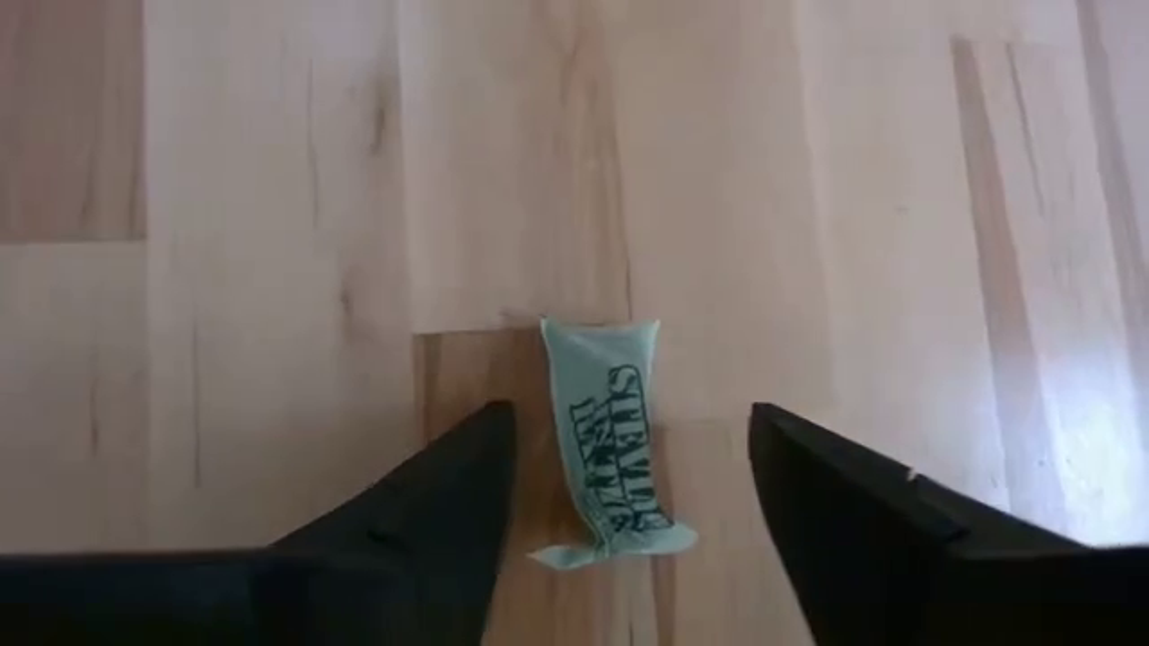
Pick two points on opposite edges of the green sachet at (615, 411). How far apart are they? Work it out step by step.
Real size ≈ 4.3 cm
Opposite edges: (613, 554), (617, 326)
Apparent size = √((617 - 613)² + (554 - 326)²) = 228 px
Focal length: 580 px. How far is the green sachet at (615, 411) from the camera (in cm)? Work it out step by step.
Depth = focal length × real size / apparent size = 580 × 4.3 / 228 = 10.9 cm
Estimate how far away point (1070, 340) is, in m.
0.14
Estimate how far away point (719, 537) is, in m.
0.12
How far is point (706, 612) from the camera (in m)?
0.12
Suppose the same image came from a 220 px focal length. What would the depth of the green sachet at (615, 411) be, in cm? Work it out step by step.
Depth = focal length × real size / apparent size = 220 × 4.3 / 228 = 4.1 cm
